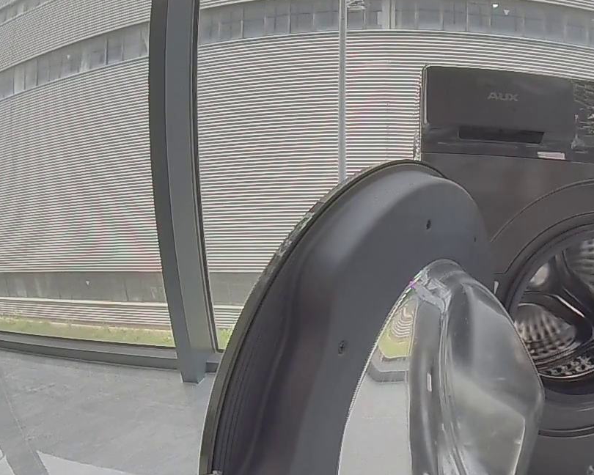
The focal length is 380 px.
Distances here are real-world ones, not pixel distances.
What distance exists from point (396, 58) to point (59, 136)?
1.311m

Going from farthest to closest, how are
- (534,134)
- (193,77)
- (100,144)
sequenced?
(100,144), (193,77), (534,134)

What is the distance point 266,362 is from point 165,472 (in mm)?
907

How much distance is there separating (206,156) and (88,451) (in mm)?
982

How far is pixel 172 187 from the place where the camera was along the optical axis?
3.998 ft

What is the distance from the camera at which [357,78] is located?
114.6cm

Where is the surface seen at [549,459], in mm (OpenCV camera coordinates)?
(450, 411, 521)

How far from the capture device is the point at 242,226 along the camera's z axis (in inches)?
52.65

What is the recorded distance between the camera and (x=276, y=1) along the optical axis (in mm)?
1179

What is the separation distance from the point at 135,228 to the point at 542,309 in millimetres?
1366

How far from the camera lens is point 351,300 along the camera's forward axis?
0.709 ft

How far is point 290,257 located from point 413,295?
116mm

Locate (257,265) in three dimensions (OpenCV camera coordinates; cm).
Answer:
(-14.0, 9.6, 134.6)

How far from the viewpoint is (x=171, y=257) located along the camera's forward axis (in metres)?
1.243

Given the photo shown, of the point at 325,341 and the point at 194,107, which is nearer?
the point at 325,341

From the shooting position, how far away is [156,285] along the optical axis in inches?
57.36

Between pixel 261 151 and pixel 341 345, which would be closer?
pixel 341 345

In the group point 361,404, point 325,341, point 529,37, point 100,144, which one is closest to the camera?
point 325,341

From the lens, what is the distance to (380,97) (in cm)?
113.5

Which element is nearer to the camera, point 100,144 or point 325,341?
point 325,341

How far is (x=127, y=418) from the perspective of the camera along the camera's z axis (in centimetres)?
111.7

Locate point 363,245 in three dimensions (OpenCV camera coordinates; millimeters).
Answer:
(39, 5, 223)

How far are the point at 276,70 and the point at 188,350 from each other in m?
0.969
